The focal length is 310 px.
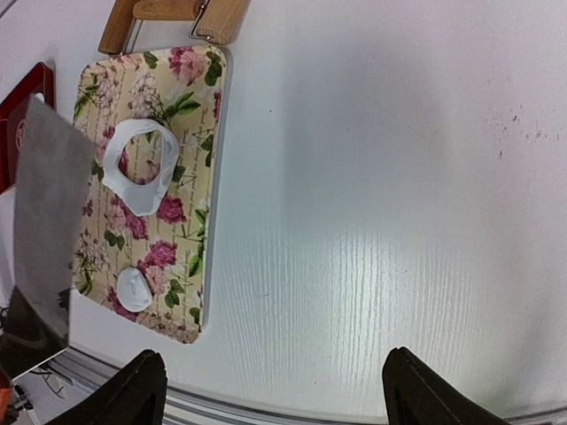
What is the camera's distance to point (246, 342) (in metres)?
0.281

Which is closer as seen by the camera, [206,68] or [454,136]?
[454,136]

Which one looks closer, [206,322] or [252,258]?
[252,258]

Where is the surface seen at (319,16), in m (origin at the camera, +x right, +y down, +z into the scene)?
(0.035, -0.165, 0.219)

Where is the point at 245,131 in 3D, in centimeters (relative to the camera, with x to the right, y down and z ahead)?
(-2.7, -6.9, 25.3)

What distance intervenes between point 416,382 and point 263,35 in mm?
266

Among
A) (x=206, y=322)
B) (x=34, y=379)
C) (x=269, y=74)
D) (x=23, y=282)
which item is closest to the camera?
(x=23, y=282)

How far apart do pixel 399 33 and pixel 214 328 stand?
31.9cm

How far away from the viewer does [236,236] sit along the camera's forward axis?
0.880 feet

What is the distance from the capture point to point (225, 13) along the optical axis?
0.724ft

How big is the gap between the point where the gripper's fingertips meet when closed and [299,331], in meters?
0.179

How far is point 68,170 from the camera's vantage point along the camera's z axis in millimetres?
110

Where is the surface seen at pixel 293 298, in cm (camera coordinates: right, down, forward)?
(1.4, 7.5, 25.9)

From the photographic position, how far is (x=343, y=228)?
0.239m

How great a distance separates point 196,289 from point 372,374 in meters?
0.188

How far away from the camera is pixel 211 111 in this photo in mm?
259

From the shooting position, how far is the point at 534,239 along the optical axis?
7.40 inches

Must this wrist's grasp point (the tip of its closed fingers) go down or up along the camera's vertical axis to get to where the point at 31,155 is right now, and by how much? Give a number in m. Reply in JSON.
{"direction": "up", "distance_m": 0.082}

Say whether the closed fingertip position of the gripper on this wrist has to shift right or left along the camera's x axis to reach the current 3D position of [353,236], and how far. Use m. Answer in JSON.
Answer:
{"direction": "right", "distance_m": 0.058}

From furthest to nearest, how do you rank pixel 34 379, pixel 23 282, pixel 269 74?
1. pixel 34 379
2. pixel 269 74
3. pixel 23 282

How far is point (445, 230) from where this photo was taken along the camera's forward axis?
0.213 metres

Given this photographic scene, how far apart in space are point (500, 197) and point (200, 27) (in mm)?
285

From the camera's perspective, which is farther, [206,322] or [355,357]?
[206,322]

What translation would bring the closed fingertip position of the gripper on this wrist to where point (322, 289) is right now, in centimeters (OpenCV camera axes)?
(3.6, 1.3, 15.7)

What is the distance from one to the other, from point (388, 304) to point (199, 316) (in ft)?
0.601

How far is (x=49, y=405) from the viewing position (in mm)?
480

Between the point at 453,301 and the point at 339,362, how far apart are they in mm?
115
